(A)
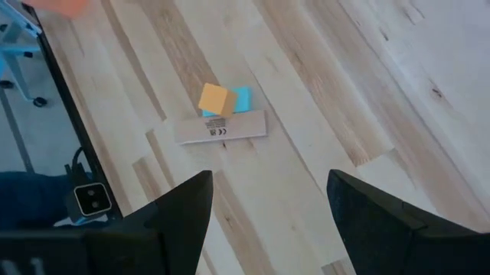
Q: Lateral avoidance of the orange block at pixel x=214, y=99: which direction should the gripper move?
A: right
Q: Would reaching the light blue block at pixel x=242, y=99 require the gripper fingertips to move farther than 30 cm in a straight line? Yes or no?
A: no
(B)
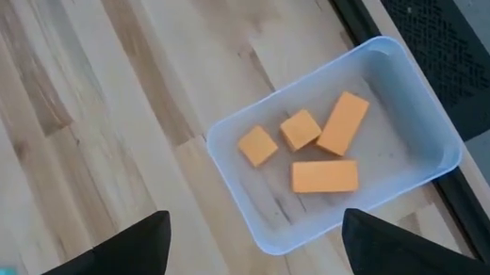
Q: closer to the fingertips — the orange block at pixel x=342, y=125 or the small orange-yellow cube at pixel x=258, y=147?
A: the small orange-yellow cube
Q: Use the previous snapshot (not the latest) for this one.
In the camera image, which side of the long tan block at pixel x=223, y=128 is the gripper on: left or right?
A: right
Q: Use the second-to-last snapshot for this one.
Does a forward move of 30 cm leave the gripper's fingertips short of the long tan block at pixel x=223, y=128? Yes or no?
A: no
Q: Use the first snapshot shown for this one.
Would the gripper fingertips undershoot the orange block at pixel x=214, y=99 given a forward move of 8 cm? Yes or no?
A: yes
